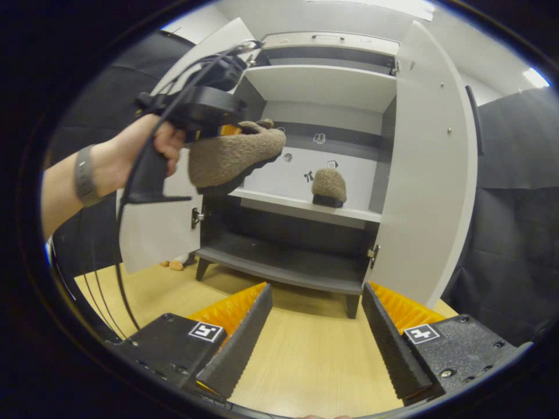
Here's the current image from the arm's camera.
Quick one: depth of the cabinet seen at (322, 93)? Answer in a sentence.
In camera coordinates, the cabinet seen at (322, 93) has a depth of 20.9 in.
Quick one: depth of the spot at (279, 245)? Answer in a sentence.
In camera coordinates, the spot at (279, 245) has a depth of 24.9 in.
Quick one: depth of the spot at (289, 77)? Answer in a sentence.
In camera coordinates, the spot at (289, 77) has a depth of 18.2 in.
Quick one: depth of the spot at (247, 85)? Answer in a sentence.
In camera coordinates, the spot at (247, 85) has a depth of 19.8 in.
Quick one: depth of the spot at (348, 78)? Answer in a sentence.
In camera coordinates, the spot at (348, 78) has a depth of 15.6 in.
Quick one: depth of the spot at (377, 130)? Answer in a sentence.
In camera coordinates, the spot at (377, 130) has a depth of 22.2 in.
